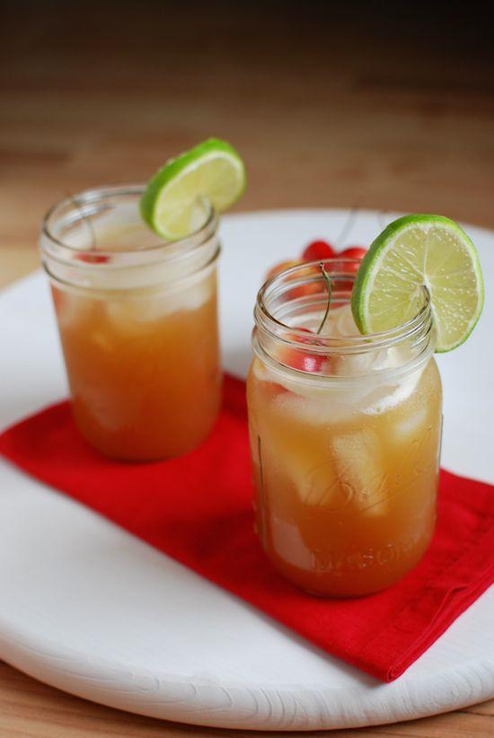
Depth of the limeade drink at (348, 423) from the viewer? The z-distance from the camera to the limeade drink at (348, 423) is 619 mm.
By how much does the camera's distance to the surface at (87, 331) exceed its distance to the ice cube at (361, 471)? The depth gap between the ice cube at (361, 471) and the farther surface at (87, 331) is 99 mm.
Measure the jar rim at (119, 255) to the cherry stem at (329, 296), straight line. Taking depth into account, the jar rim at (119, 255) and the cherry stem at (329, 296) are 115 mm apart.
